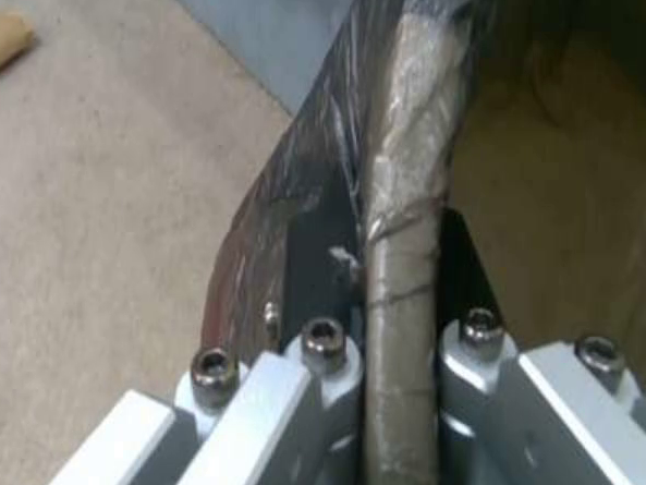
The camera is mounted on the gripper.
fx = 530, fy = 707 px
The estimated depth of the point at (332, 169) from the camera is 13.6 centimetres.
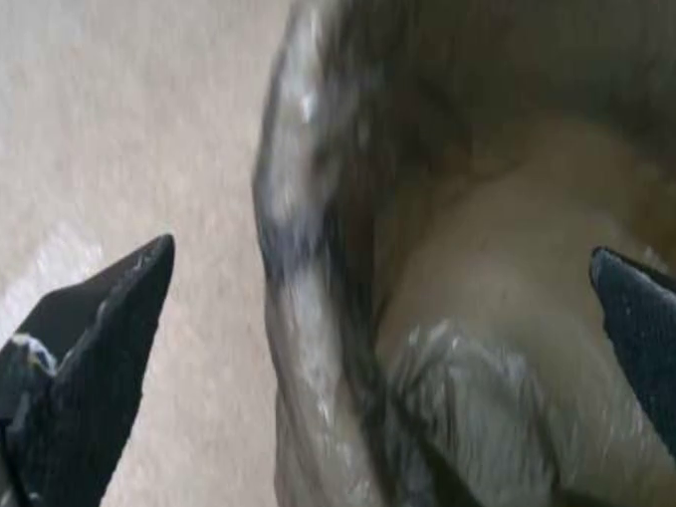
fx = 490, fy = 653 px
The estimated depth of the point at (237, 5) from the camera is 49.0 centimetres.
